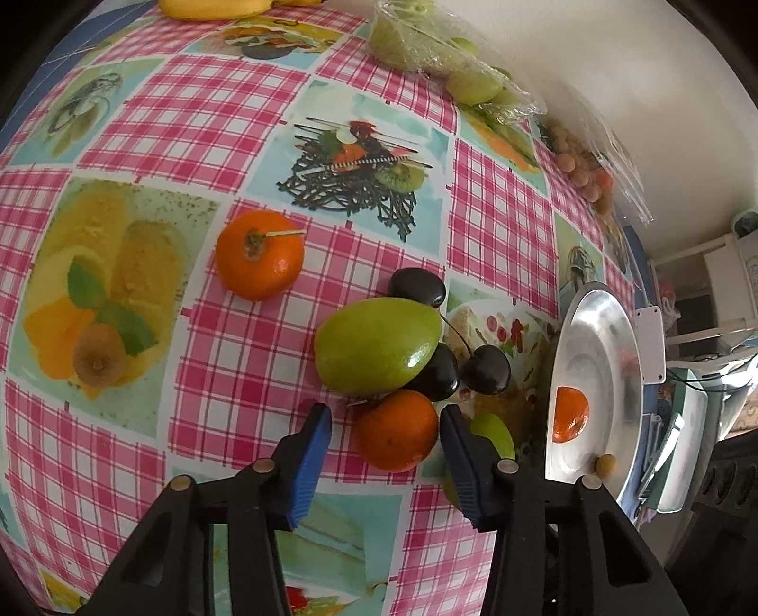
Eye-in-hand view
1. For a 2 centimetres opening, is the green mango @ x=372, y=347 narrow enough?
No
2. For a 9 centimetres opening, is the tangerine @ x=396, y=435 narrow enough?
Yes
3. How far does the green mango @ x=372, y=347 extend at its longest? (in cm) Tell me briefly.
The longest side of the green mango @ x=372, y=347 is approximately 5.1 centimetres.
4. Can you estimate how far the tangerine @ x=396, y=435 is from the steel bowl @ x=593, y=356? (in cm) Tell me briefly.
The segment joining the steel bowl @ x=593, y=356 and the tangerine @ x=396, y=435 has a length of 24.1 centimetres.
